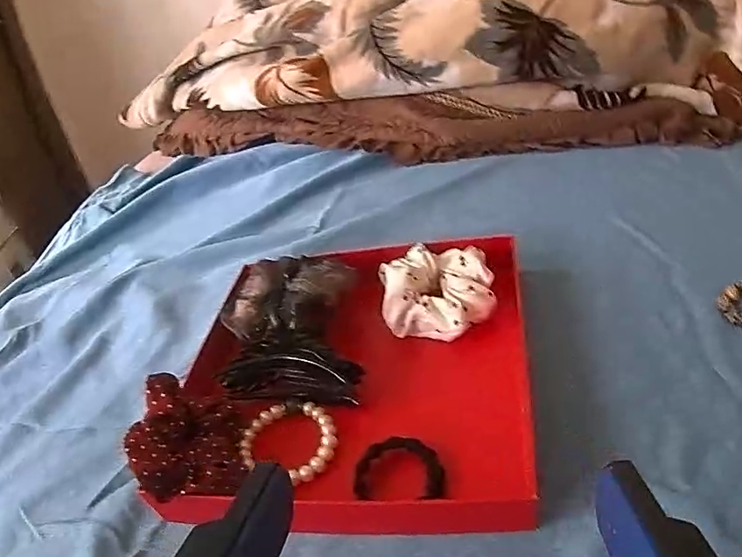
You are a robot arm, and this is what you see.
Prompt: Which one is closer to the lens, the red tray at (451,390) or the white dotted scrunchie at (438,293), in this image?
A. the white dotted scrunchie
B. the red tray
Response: B.

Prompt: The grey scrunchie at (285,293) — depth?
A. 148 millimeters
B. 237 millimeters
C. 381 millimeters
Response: C.

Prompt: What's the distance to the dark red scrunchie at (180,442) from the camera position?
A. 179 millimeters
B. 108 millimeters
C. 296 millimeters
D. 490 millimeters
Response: C.

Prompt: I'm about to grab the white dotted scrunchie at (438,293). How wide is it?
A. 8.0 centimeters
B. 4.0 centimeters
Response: A.

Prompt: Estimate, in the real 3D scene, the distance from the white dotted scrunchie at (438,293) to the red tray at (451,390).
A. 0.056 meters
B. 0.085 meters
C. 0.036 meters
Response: B.

